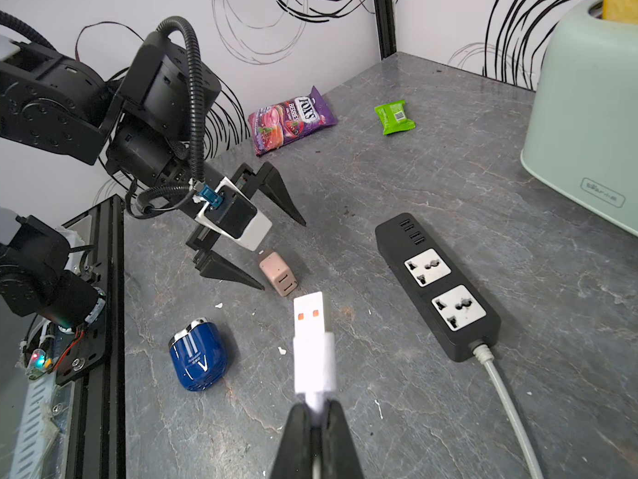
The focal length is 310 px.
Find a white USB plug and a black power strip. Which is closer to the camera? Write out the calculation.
White USB plug: pixel (313, 326), depth ~ 9.6 cm
Black power strip: pixel (463, 320), depth ~ 27.2 cm
Compare the depths: 9.6 < 27.2
Closer: white USB plug
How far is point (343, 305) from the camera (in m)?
0.352
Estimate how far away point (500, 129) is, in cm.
45.6
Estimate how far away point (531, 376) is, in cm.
25.8
